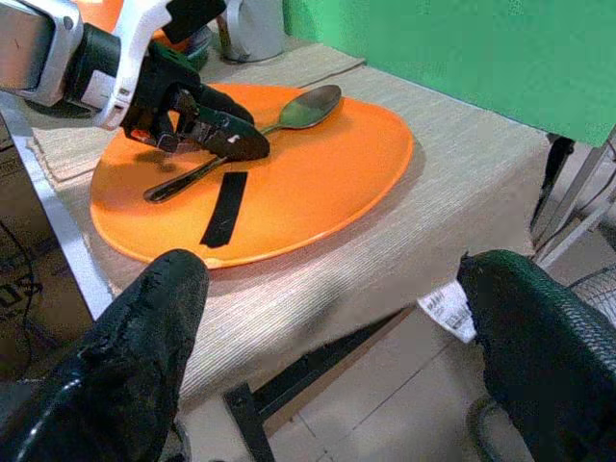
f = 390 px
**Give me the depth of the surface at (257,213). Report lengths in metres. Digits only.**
0.25

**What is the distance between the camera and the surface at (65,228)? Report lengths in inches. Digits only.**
10

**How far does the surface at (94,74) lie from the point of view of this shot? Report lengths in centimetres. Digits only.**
22

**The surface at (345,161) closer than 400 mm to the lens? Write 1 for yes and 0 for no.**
1

